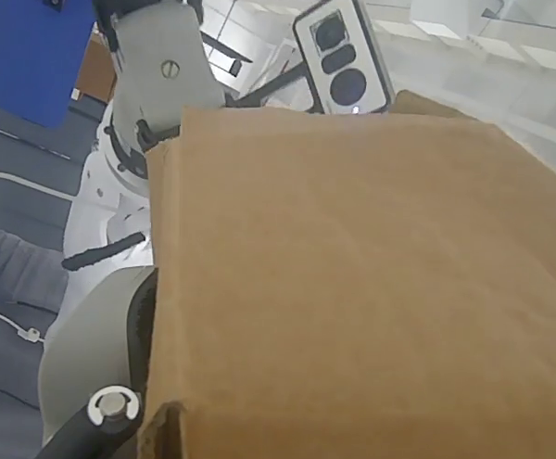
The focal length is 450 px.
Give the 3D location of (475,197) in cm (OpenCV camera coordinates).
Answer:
(4.4, -0.6, 11.5)

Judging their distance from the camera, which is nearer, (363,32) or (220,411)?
(220,411)

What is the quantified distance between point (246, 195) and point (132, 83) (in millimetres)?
146

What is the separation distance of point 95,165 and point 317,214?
28.6 cm

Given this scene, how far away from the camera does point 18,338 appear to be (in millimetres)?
655

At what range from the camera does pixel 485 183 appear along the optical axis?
0.120m

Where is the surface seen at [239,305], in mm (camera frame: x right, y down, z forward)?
(-6, 13, 75)

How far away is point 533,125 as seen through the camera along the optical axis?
18.865ft

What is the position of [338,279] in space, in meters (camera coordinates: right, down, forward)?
(0.011, 0.009, 0.085)

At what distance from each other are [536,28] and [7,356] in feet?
20.230

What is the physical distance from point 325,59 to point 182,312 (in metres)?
0.222

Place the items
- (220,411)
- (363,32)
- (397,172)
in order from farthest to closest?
(363,32) → (397,172) → (220,411)

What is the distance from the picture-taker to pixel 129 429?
7.4 cm

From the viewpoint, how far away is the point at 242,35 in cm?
729.3

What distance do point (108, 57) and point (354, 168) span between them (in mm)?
697

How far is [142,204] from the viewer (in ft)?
1.085

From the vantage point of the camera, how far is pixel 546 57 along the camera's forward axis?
17.856ft

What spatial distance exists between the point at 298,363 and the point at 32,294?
79.8cm

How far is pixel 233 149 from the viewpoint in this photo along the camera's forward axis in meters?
0.114

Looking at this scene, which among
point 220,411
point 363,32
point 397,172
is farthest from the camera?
point 363,32

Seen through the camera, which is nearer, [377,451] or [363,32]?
[377,451]

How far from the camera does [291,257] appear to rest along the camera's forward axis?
3.43 inches
